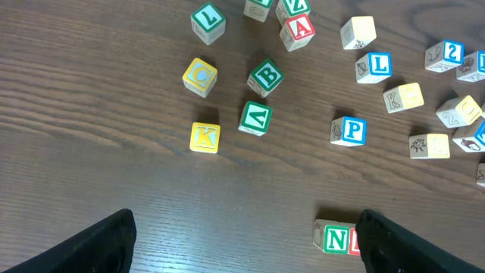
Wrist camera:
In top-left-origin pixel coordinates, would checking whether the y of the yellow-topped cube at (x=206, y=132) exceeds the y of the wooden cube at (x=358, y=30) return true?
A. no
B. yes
B

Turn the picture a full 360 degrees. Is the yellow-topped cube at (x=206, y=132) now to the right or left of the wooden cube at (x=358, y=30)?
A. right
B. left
B

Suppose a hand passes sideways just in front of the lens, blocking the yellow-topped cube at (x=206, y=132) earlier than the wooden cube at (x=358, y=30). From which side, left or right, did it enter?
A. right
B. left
B

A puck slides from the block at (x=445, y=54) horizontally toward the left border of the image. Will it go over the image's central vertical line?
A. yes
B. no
A

